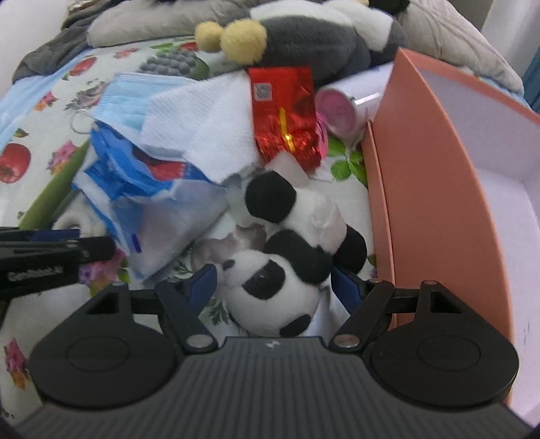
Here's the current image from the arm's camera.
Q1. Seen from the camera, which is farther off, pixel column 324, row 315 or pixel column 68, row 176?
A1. Pixel column 68, row 176.

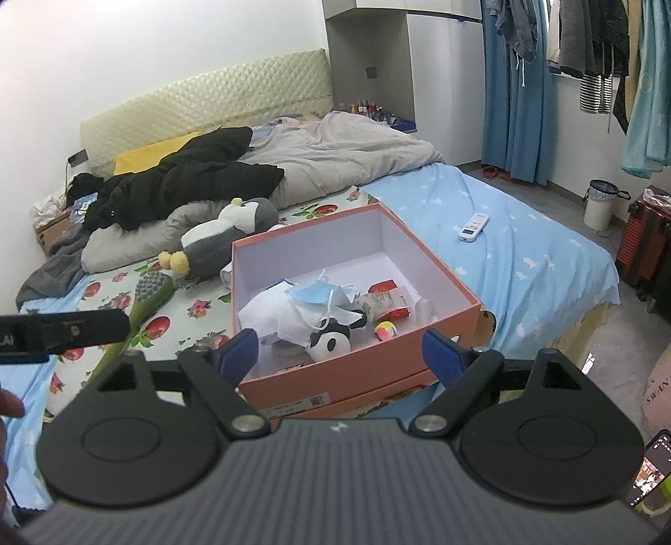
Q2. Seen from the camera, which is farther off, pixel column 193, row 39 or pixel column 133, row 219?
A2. Pixel column 193, row 39.

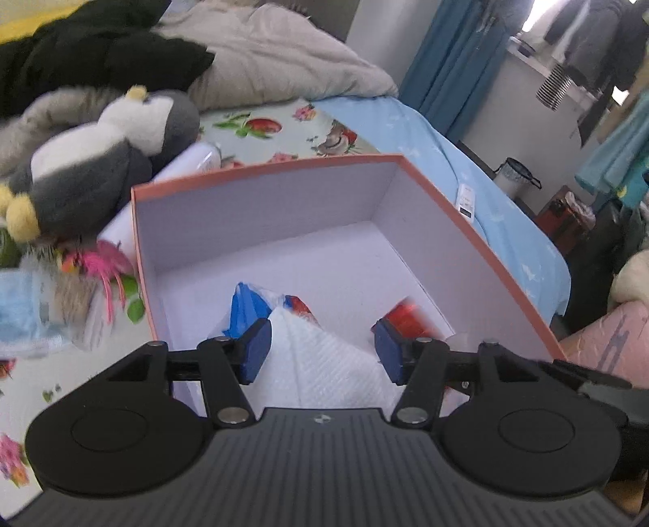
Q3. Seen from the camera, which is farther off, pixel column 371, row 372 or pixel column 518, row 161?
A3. Pixel column 518, row 161.

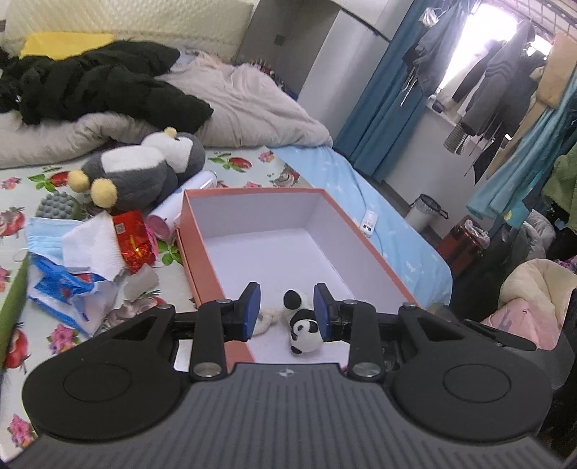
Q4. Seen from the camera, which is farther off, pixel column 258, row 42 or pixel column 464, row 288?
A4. Pixel column 258, row 42.

